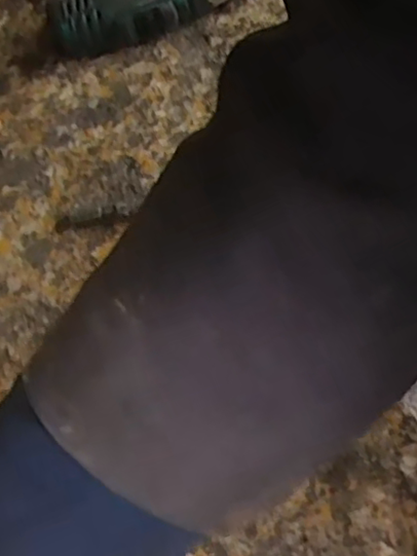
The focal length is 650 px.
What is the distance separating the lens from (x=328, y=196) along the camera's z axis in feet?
0.559

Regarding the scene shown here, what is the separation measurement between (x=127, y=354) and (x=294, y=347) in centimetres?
4.5

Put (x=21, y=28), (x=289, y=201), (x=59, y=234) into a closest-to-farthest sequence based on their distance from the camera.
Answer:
(x=289, y=201) → (x=59, y=234) → (x=21, y=28)

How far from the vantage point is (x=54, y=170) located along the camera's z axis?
518 mm

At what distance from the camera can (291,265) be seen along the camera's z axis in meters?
0.173

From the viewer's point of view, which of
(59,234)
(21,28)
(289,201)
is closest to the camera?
(289,201)

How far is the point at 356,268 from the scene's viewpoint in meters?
0.171

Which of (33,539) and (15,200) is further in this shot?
(15,200)

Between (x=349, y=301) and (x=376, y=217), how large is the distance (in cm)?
2.4

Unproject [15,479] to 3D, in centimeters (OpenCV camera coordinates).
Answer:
(-5.2, 5.4, 18.6)

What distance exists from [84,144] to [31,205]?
0.064m

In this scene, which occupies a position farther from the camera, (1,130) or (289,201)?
(1,130)

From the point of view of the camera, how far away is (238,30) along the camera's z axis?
560mm

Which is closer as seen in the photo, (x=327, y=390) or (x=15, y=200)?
(x=327, y=390)

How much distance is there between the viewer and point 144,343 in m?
0.178

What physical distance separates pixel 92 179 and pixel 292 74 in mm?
363

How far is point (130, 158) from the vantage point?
1.684ft

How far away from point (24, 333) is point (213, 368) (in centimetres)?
32.5

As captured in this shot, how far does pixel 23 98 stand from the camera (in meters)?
0.541

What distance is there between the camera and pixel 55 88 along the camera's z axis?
1.794ft

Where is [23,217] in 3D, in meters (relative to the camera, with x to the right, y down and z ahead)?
(-0.140, -0.047, 0.509)

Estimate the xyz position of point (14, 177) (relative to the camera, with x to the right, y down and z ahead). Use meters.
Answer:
(-0.151, -0.080, 0.526)

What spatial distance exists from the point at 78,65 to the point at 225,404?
0.447m
